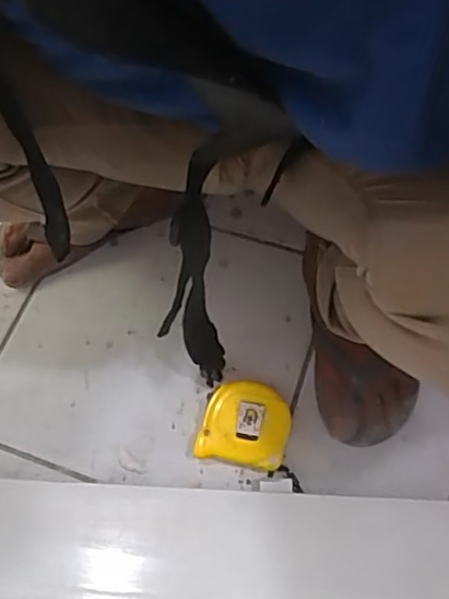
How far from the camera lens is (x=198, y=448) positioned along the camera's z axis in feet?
1.854

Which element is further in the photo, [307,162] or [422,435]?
[422,435]

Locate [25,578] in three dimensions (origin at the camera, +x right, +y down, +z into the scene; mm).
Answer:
(-160, 224, 508)

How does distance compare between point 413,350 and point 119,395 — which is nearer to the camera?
point 413,350

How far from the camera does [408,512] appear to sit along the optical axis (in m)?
0.547

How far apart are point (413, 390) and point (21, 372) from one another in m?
0.381

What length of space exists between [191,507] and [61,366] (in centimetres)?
19.8

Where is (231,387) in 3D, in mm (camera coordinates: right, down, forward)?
(6, 80, 581)

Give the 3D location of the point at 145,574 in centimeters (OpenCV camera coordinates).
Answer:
(-6.4, 22.2, 51.3)

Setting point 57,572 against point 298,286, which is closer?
point 57,572

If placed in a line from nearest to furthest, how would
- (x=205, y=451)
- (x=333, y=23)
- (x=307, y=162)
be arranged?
(x=333, y=23), (x=307, y=162), (x=205, y=451)

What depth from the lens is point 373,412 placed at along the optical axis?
58.4 centimetres

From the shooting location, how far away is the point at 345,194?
35.7cm

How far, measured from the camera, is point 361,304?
1.186 ft

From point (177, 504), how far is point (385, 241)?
0.334 metres

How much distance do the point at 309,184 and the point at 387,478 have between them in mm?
312

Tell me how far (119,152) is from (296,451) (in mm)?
313

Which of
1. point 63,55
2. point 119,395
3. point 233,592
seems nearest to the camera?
point 63,55

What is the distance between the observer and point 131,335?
0.652 meters

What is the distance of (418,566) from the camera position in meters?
0.518

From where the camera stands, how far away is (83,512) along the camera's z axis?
54.2cm

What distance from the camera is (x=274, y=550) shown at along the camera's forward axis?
0.522 metres

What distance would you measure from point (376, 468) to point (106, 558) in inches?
9.89
